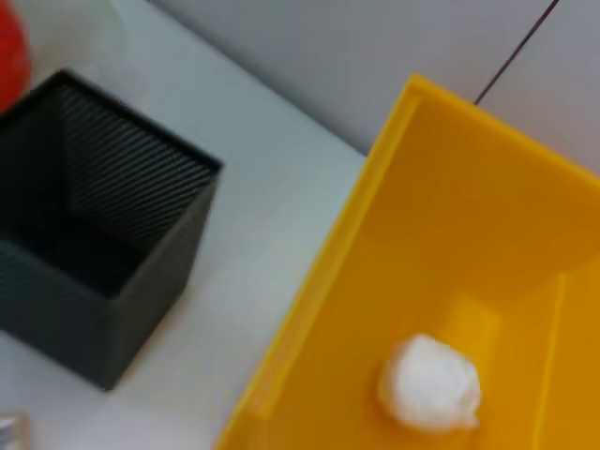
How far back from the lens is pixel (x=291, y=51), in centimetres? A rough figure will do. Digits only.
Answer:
38
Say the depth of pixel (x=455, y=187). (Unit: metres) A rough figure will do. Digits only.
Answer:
0.32
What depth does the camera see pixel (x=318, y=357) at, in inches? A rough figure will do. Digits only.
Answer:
12
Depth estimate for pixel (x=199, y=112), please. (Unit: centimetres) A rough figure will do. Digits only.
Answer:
38
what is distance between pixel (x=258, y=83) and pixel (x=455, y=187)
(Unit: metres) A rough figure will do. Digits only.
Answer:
0.17
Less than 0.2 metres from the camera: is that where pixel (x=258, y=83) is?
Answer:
No
